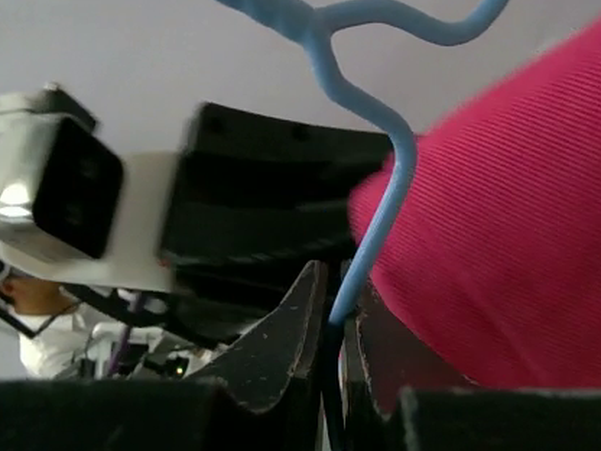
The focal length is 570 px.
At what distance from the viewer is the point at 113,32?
729 millimetres

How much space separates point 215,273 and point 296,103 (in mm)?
610

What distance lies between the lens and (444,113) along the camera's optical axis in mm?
799

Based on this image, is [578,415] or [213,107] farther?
[213,107]

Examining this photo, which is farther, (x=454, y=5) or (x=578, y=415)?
(x=454, y=5)

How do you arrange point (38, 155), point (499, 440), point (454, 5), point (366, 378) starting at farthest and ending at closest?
point (454, 5), point (38, 155), point (366, 378), point (499, 440)

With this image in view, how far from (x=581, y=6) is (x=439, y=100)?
0.752 ft

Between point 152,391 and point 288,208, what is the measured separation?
186 mm

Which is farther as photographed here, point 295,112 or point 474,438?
point 295,112

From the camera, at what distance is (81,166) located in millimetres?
201

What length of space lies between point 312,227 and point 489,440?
0.540ft

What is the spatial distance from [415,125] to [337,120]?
115 millimetres

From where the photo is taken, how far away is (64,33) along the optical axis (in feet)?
2.389

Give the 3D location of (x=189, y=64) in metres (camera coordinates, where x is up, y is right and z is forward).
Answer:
(0.214, -0.145, 0.753)

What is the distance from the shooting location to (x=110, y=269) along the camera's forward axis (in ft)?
0.693

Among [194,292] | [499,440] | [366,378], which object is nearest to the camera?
[499,440]

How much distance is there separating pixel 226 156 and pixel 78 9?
0.612 meters

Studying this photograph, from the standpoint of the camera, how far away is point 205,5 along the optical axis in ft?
2.344

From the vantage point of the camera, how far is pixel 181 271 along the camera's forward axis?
202 mm

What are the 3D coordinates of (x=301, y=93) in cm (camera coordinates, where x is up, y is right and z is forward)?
(18.3, 0.2, 77.6)

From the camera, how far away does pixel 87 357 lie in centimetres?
90.8

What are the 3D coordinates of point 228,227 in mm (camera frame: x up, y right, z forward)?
(-1, -25, 201)

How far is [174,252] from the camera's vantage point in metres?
0.197
